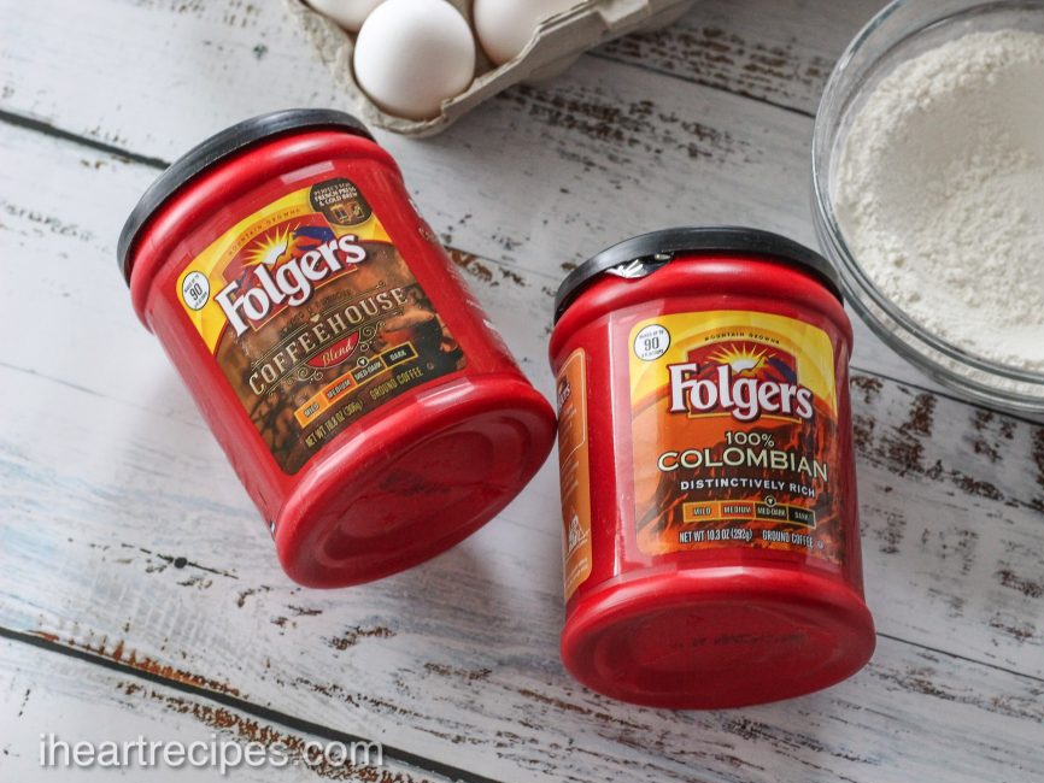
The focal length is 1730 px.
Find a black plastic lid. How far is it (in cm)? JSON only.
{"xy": [691, 241], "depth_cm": 57.7}
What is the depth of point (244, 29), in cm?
69.8
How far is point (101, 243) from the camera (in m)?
0.680
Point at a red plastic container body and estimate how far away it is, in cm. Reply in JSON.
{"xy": [383, 421], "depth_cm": 56.0}
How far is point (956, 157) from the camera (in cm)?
67.7
